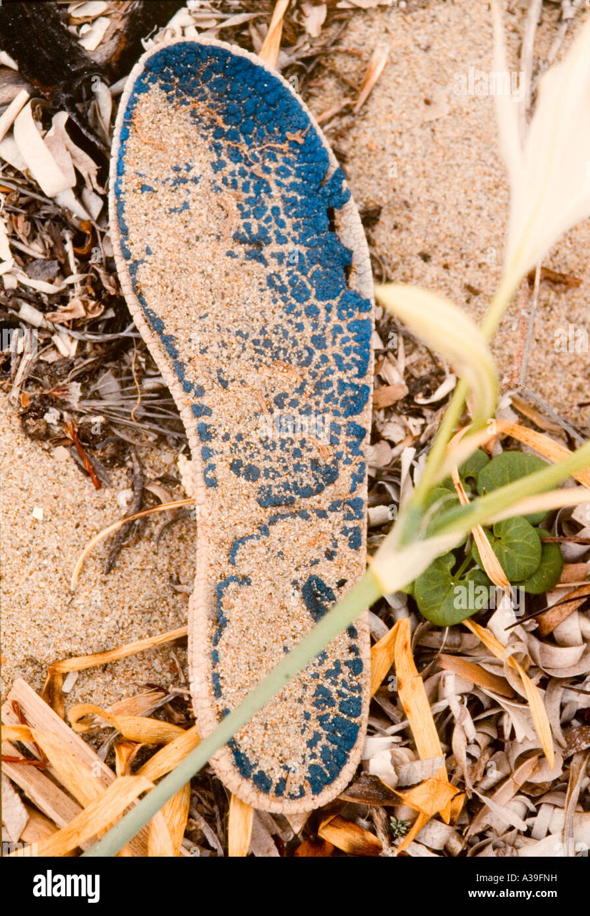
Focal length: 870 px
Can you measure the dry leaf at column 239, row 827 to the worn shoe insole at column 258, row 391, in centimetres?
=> 15.1 cm.
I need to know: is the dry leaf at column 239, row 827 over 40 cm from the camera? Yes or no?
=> No.
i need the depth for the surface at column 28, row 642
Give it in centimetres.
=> 31.6 cm.
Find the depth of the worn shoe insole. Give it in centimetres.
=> 31.4 cm.
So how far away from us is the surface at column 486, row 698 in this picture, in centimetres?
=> 31.4 cm.
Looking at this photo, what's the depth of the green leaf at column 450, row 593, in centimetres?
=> 30.4 cm.
